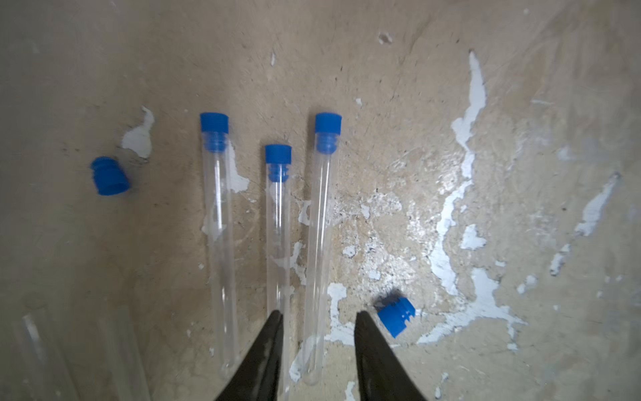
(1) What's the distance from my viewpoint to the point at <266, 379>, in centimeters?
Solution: 7.1
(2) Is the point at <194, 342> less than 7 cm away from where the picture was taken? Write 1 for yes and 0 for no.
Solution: 0
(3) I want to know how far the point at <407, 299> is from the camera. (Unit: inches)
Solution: 5.6
